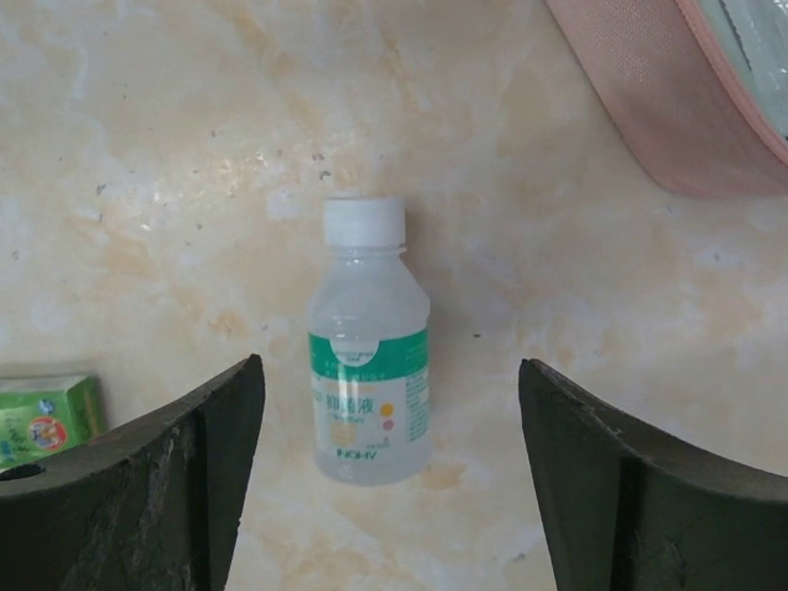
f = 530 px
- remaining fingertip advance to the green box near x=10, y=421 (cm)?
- 1.8 cm
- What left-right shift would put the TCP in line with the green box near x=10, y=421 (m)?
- 0.153 m to the left
